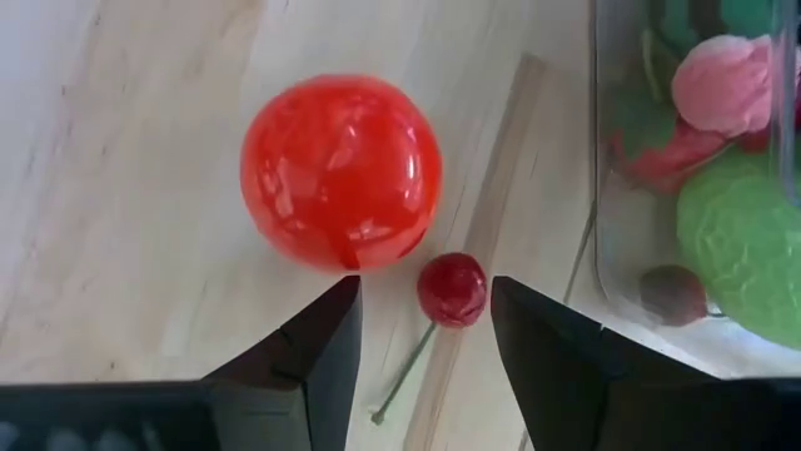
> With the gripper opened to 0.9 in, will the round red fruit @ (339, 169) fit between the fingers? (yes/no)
No
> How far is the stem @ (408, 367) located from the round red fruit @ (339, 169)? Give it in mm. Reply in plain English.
The vector from the stem @ (408, 367) to the round red fruit @ (339, 169) has a length of 81 mm.
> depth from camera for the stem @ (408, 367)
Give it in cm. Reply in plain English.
The z-distance from the camera to the stem @ (408, 367) is 14.3 cm.
